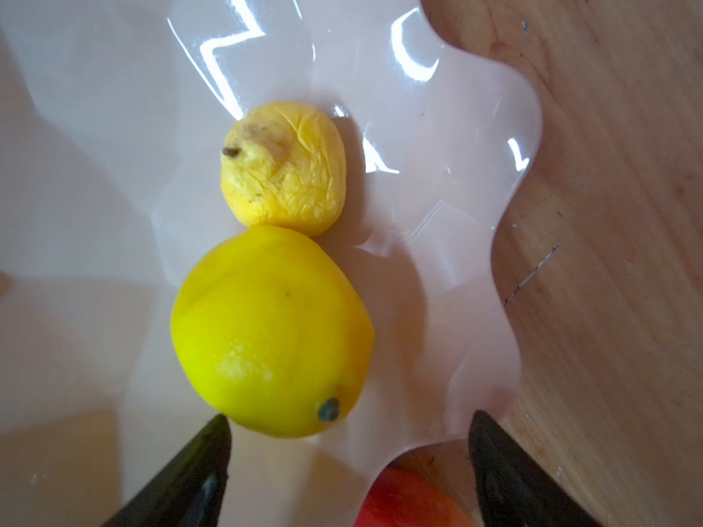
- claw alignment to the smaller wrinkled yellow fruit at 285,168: Left by 1in, up by 3in.
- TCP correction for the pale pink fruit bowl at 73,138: Left by 5in, up by 3in.
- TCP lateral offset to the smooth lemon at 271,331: Left by 1in.
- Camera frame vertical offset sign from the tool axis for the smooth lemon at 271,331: Up.
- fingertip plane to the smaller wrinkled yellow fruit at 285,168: 2in.
